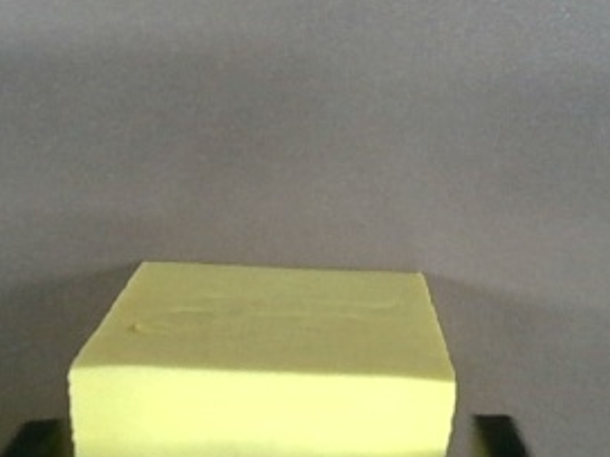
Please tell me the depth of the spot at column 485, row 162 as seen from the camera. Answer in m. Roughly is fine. It's 0.19 metres away.
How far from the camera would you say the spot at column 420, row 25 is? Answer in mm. Its depth is about 181 millimetres.
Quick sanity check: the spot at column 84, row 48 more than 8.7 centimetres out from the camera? Yes.
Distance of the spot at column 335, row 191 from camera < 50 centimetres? Yes.
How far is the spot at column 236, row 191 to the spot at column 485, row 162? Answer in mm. They're about 55 millimetres apart.
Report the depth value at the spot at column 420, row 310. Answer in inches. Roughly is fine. Close to 7 inches.
